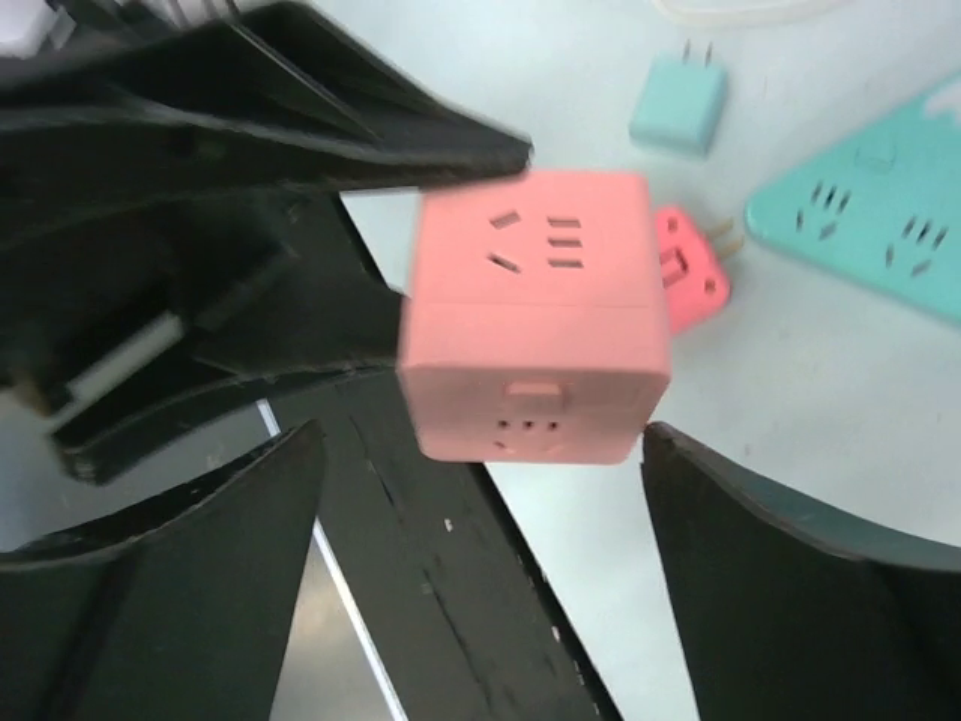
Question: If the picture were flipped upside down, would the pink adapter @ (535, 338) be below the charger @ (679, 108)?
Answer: no

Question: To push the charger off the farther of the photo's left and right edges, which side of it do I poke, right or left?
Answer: right

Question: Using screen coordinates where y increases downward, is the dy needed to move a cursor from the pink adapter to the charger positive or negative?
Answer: negative

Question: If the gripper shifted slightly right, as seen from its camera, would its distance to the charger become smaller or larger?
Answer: smaller

